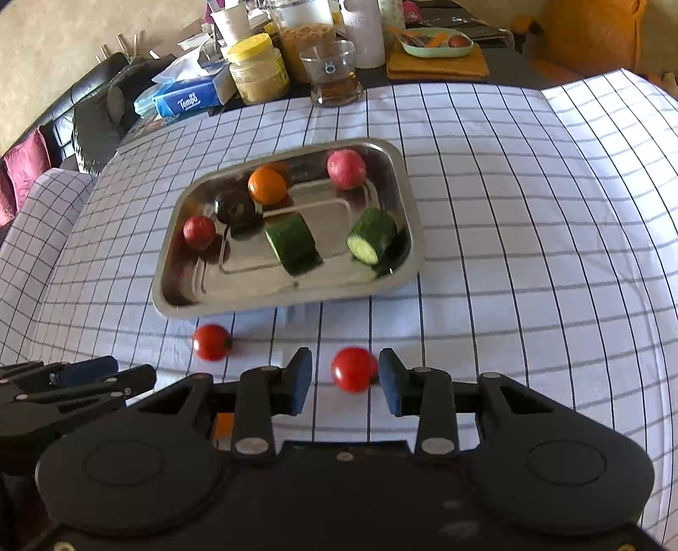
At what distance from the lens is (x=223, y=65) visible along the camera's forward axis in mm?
444

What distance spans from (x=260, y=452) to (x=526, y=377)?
224mm

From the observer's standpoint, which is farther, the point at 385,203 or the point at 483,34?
the point at 483,34

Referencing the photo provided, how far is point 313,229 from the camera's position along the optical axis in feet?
1.019

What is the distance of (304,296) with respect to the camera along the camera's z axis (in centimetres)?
23.7

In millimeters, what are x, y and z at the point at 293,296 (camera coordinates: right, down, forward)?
(-41, 14, 239)

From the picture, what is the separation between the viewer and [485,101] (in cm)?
37.8

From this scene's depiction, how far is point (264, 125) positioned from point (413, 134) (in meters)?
0.224

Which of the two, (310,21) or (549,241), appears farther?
(310,21)

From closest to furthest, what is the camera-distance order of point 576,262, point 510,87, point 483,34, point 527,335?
1. point 527,335
2. point 576,262
3. point 510,87
4. point 483,34

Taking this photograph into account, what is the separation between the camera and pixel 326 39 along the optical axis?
0.411 m

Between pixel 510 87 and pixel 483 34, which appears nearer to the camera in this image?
pixel 510 87

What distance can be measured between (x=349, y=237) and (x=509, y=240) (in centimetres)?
15.0

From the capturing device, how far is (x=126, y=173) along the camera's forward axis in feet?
1.511

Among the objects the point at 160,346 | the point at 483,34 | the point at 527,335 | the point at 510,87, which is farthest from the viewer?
the point at 483,34

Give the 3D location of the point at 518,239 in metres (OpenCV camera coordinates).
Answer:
(0.162, -0.037, 0.268)

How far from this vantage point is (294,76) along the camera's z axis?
464 millimetres

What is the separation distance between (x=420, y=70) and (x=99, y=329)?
59.7 cm

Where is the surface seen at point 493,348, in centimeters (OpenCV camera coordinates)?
(11.5, 5.5, 22.5)

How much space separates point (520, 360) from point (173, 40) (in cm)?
156.1

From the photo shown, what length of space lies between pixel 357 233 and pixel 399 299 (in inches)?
2.54

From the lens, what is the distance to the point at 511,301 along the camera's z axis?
0.789 ft

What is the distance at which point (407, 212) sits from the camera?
26.1 cm
